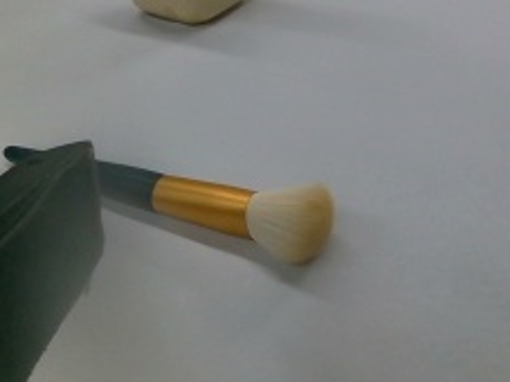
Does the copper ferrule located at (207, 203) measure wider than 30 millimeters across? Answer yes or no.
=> No
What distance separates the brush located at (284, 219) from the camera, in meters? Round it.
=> About 0.18 meters
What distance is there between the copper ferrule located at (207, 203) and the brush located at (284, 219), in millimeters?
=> About 37 millimeters
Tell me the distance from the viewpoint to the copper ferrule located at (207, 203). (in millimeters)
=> About 197 millimeters
